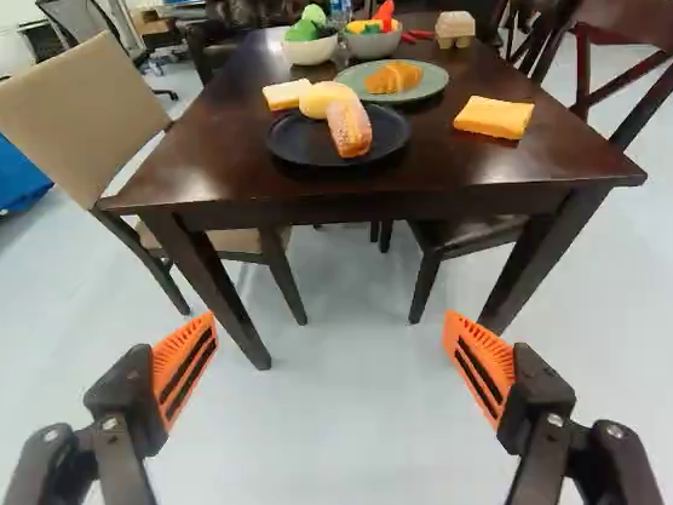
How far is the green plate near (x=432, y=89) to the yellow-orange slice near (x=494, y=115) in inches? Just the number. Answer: 6.8
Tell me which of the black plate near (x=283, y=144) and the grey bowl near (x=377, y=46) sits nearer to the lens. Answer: black plate
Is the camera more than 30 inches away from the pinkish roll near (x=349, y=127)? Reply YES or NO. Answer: NO
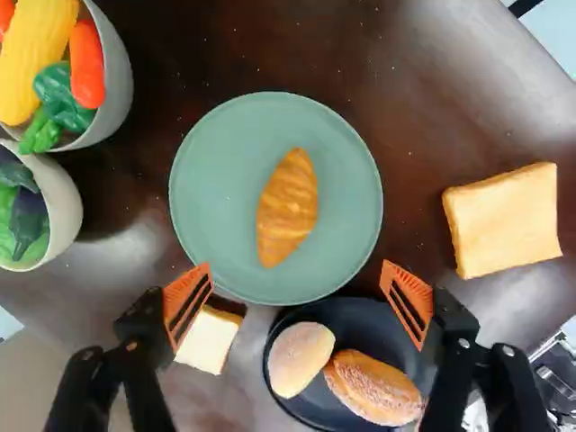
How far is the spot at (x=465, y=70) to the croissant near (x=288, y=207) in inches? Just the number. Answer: 9.1
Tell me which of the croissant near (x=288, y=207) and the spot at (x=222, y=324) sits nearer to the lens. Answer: croissant near (x=288, y=207)
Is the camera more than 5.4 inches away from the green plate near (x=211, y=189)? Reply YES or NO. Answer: YES
